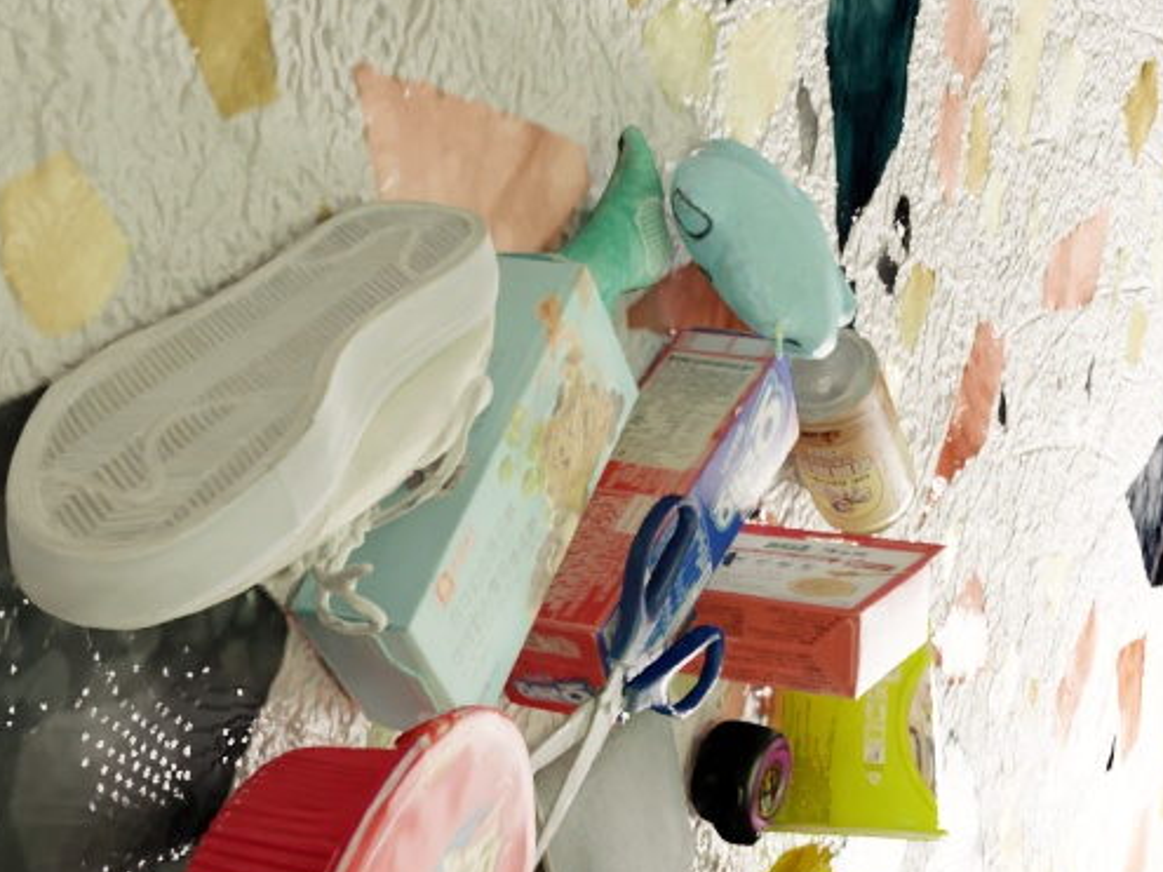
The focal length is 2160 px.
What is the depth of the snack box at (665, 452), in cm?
93.0
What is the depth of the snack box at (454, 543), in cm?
79.2
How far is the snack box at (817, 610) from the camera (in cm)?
101.8
